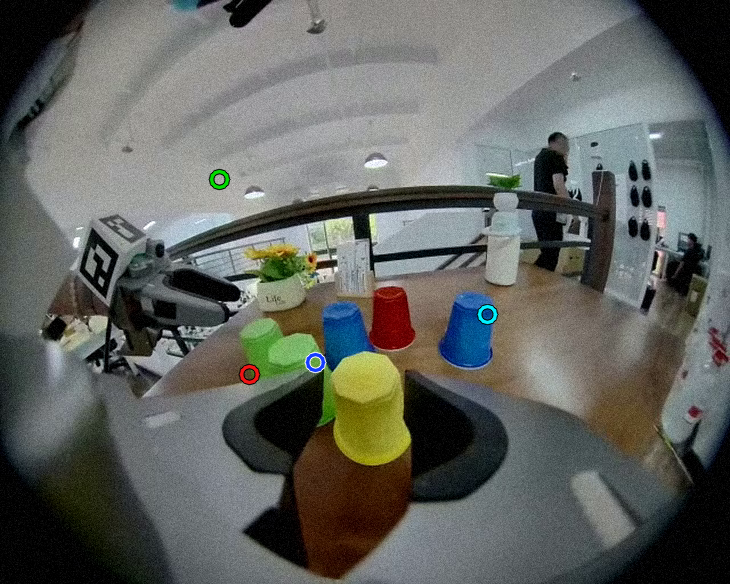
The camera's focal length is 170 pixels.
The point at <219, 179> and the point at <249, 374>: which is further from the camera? the point at <219, 179>
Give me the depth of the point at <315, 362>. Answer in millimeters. 142 millimeters
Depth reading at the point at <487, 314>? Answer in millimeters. 167 millimeters
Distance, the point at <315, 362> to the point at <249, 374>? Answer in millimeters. 157 millimeters
